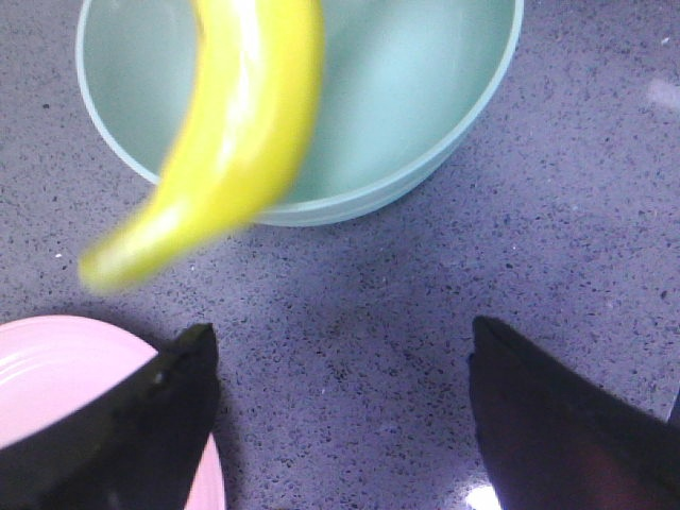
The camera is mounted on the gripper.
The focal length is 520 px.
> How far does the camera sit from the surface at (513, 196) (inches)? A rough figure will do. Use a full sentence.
In camera coordinates, the surface at (513, 196) has a depth of 11 inches.
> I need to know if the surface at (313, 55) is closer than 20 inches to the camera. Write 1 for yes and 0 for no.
1
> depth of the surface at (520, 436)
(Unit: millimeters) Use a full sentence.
The depth of the surface at (520, 436) is 90 millimeters.
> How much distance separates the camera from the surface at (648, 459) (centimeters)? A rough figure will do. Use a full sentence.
The surface at (648, 459) has a depth from the camera of 6 centimeters.
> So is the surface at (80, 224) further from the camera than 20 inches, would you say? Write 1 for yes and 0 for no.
0
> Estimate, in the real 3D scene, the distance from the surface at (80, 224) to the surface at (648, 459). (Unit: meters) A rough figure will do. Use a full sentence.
From the surface at (80, 224) to the surface at (648, 459) it is 0.31 meters.
